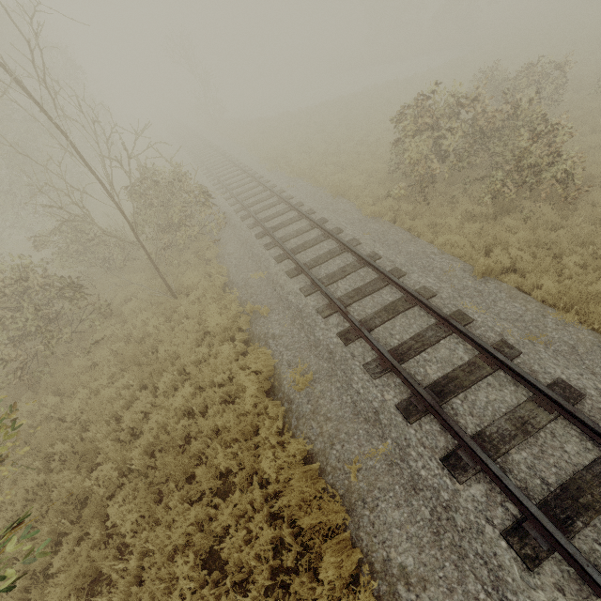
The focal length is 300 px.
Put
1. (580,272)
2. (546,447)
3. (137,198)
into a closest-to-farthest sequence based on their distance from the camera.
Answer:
(546,447), (580,272), (137,198)

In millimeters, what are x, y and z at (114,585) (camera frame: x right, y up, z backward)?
(-3131, -4787, -5047)

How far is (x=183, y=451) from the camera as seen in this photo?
652 centimetres

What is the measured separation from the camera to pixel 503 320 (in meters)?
6.24

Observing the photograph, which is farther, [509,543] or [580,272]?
[580,272]

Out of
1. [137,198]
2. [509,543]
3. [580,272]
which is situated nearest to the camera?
[509,543]

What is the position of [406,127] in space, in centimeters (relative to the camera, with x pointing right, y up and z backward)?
(350, 574, -996)

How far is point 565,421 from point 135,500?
748cm

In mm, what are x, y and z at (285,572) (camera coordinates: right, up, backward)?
(-224, -4191, -4633)

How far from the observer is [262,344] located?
7660mm

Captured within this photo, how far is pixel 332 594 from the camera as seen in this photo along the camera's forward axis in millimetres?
4176

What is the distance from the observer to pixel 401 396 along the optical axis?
5.47 m

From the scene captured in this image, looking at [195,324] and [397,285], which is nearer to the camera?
[397,285]

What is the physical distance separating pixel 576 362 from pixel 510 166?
6331 millimetres

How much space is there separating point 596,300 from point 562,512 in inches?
176

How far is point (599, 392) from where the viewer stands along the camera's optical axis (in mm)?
4746

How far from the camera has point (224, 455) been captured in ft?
19.0

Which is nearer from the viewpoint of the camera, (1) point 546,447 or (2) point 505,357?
(1) point 546,447

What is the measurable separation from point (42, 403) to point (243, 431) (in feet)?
20.6

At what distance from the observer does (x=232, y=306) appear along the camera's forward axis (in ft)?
30.6

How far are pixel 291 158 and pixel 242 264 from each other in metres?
10.7

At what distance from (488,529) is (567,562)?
0.78 meters
